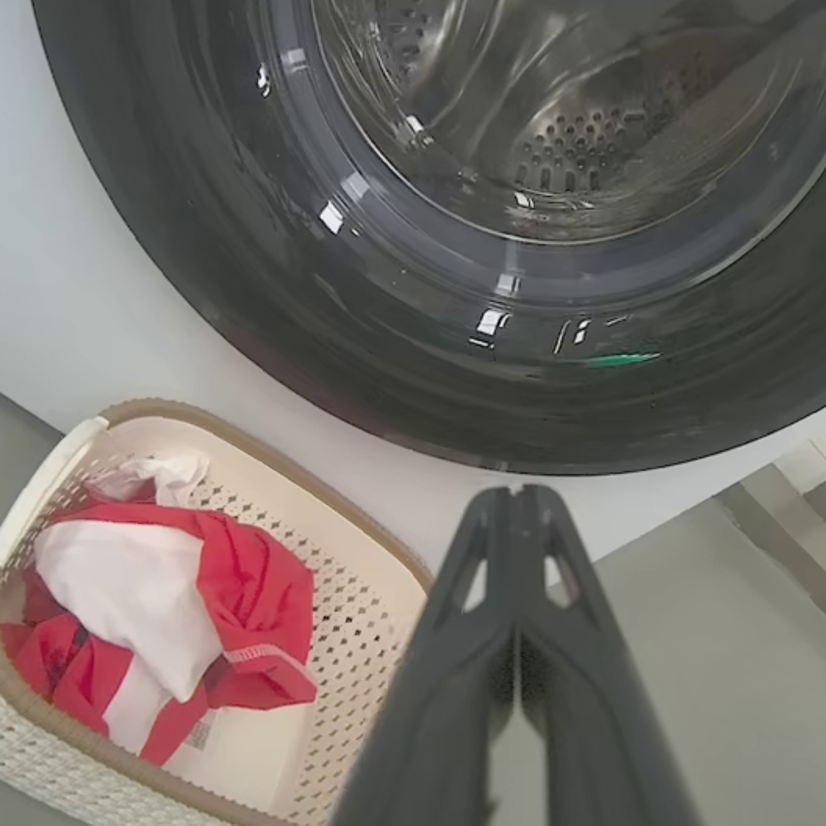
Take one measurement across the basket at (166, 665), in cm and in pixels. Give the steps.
Physical span ≈ 25.8 cm
Edges: (95, 825), (265, 448)
Span in pixels = √((265 − 95)² + (825 − 448)²) = 414 px
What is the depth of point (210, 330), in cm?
50.5
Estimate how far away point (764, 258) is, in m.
0.45
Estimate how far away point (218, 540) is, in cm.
46.9
